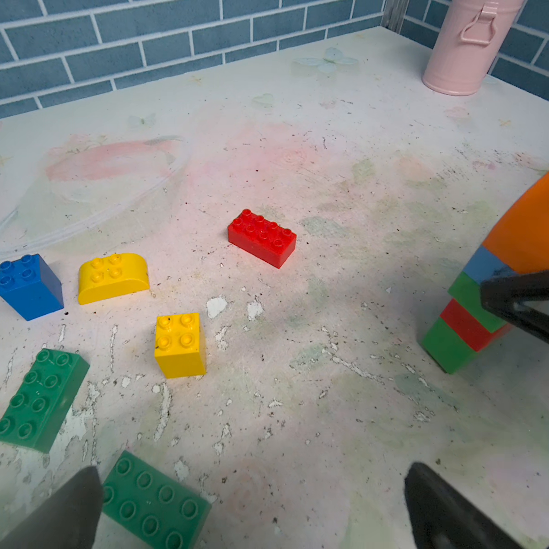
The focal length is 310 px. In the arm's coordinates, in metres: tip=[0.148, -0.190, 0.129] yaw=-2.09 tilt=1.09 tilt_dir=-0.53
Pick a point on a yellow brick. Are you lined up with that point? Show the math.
Yellow brick: at (178, 353)
Going straight down, the gripper lands at: (248, 500)
Offset right in the picture ~ -0.050 m
Offset up in the picture ~ 0.079 m
Picture right, in the arm's axes = (cos(yaw), sin(yaw)) = (cos(-2.09), sin(-2.09)) = (-0.496, -0.868)
Picture up, in the arm's axes = (-sin(yaw), cos(yaw)) = (0.868, -0.496)
Move = offset right * picture right + offset up * picture up = -0.050 * (-0.496, -0.868) + 0.079 * (0.868, -0.496) = (0.093, 0.004) m
New position = tip + move = (0.148, -0.190) + (0.093, 0.004) = (0.241, -0.186) m
Distance to move = sqrt(0.093**2 + 0.004**2) = 0.093 m
Lined up (within 0.02 m)? 0.093 >= 0.02, so no
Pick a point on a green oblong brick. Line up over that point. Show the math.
Green oblong brick: at (465, 288)
Going straight down, the gripper lands at: (248, 500)
Offset right in the picture ~ 0.130 m
Offset up in the picture ~ 0.096 m
Picture right, in the arm's axes = (cos(yaw), sin(yaw)) = (cos(-2.09), sin(-2.09)) = (-0.496, -0.868)
Picture up, in the arm's axes = (-sin(yaw), cos(yaw)) = (0.868, -0.496)
Move = offset right * picture right + offset up * picture up = 0.130 * (-0.496, -0.868) + 0.096 * (0.868, -0.496) = (0.019, -0.160) m
New position = tip + move = (0.148, -0.190) + (0.019, -0.160) = (0.167, -0.350) m
Distance to move = sqrt(0.019**2 + (-0.160)**2) = 0.161 m
Already lined up (within 0.02 m)? 0.161 >= 0.02, so no
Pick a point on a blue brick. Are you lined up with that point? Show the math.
Blue brick: at (29, 284)
Going straight down, the gripper lands at: (248, 500)
Offset right in the picture ~ -0.180 m
Offset up in the picture ~ 0.137 m
Picture right, in the arm's axes = (cos(yaw), sin(yaw)) = (cos(-2.09), sin(-2.09)) = (-0.496, -0.868)
Picture up, in the arm's axes = (-sin(yaw), cos(yaw)) = (0.868, -0.496)
Move = offset right * picture right + offset up * picture up = -0.180 * (-0.496, -0.868) + 0.137 * (0.868, -0.496) = (0.208, 0.088) m
New position = tip + move = (0.148, -0.190) + (0.208, 0.088) = (0.356, -0.102) m
Distance to move = sqrt(0.208**2 + 0.088**2) = 0.226 m
Lined up (within 0.02 m)? 0.226 >= 0.02, so no
